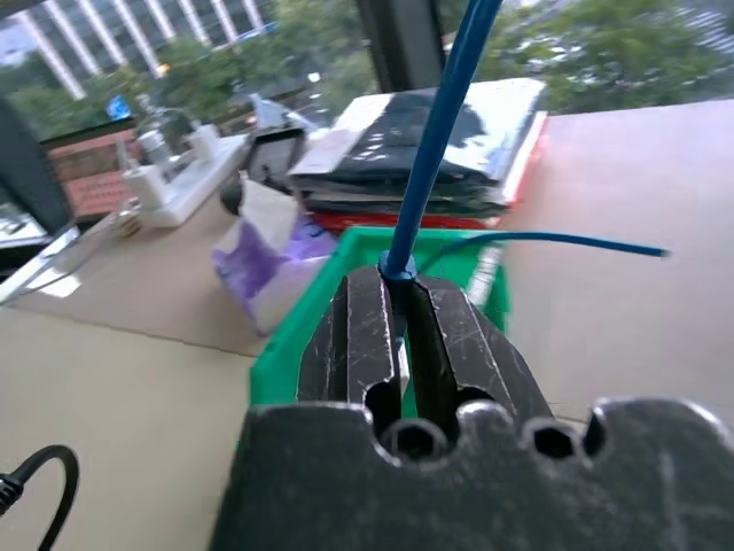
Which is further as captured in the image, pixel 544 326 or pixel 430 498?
pixel 544 326

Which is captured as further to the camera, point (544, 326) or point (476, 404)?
point (544, 326)

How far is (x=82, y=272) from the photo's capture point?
698mm

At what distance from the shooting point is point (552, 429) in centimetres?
6.4

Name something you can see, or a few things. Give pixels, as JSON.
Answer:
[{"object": "blue cable", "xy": [442, 109]}]

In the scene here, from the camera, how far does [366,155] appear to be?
1.545 feet

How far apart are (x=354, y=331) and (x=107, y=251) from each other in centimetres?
76.9

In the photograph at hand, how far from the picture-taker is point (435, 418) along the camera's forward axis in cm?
7.2

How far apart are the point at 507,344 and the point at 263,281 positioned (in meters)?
0.365

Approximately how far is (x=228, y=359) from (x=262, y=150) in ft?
1.370

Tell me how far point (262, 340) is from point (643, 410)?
39.1 cm

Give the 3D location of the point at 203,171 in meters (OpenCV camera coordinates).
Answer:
(-0.265, -0.169, 0.757)

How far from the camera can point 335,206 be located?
0.484 meters

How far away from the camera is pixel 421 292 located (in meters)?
0.090

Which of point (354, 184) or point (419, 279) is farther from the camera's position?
point (354, 184)

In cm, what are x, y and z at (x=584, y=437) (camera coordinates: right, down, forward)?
(3.2, 2.4, 6.4)

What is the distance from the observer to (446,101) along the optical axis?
76 mm

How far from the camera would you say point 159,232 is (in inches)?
28.22
